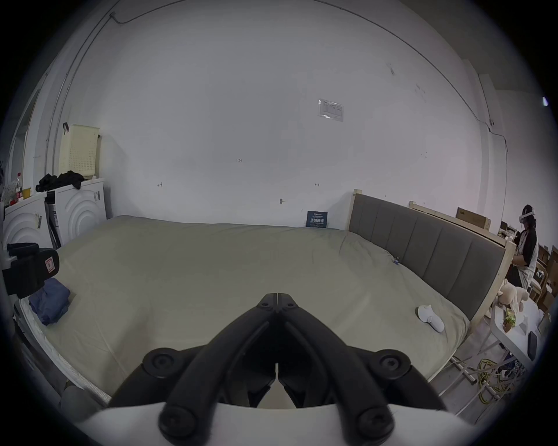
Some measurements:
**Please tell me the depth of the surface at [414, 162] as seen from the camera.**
The surface at [414, 162] sits about 132.0 cm away.

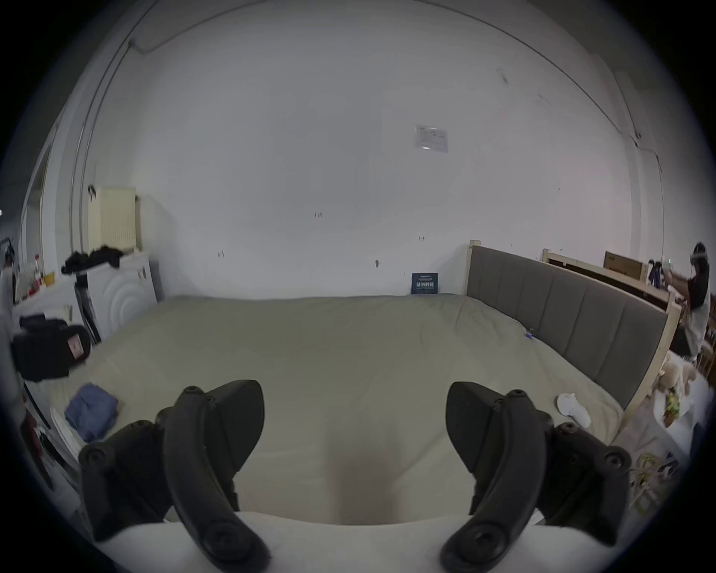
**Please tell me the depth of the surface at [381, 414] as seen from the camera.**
The surface at [381, 414] sits about 43.3 cm away.

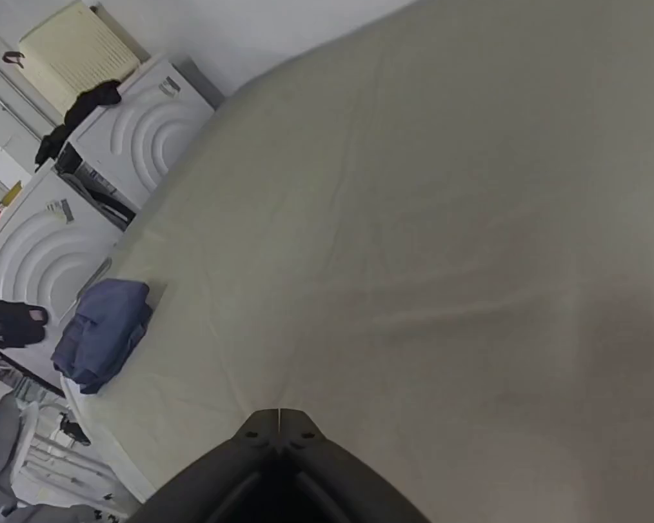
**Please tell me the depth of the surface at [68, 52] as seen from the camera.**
The surface at [68, 52] sits about 108.5 cm away.

